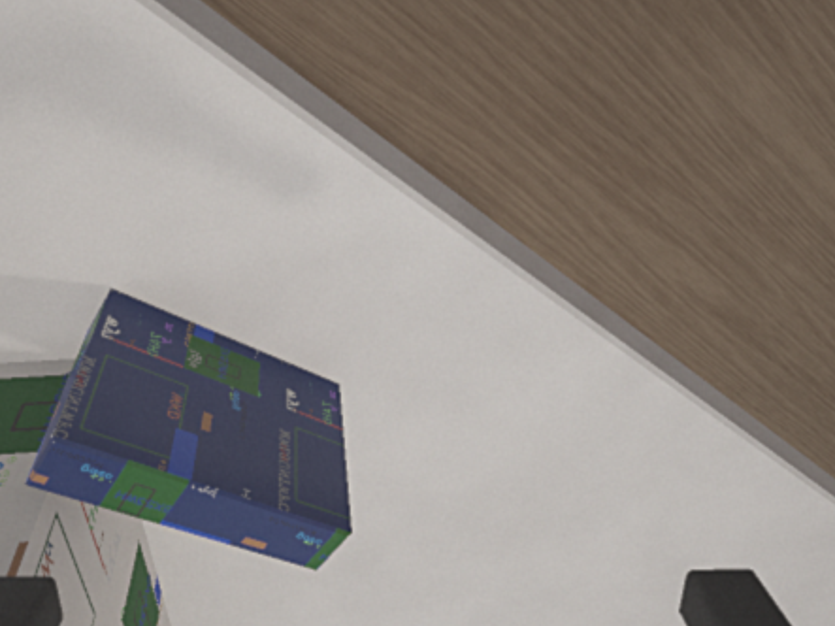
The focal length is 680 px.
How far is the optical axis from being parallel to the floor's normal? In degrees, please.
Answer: 38 deg
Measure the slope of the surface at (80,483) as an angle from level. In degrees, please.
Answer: 0 deg
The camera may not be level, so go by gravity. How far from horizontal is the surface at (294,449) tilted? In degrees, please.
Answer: 90 deg
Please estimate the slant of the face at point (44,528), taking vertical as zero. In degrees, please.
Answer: 1 deg
